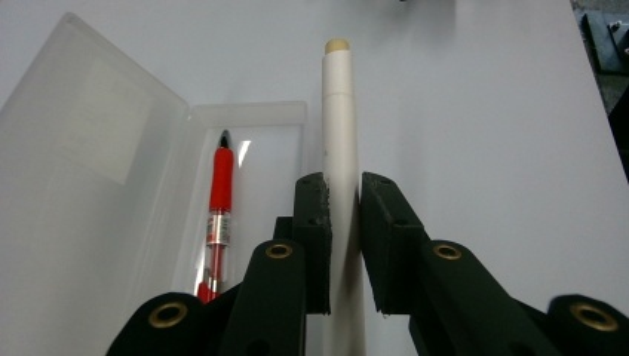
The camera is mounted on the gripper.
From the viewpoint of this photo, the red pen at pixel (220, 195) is 17.2 cm away.
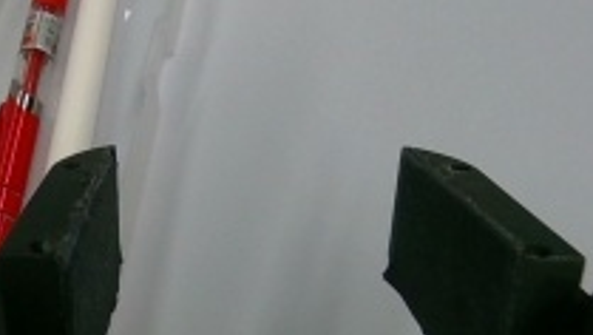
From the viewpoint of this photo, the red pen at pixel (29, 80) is 18.5 cm away.
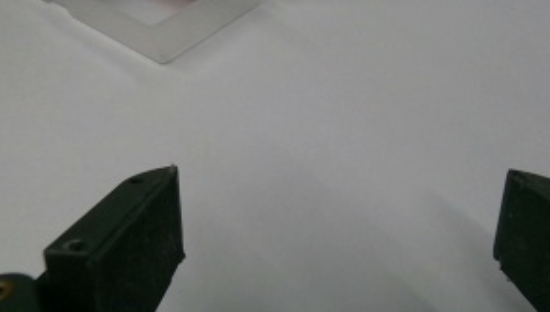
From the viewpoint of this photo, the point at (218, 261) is 12.2 cm away.
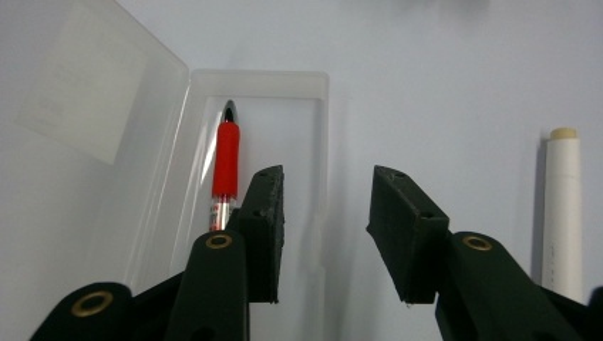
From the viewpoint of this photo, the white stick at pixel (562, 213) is 13.6 cm away.
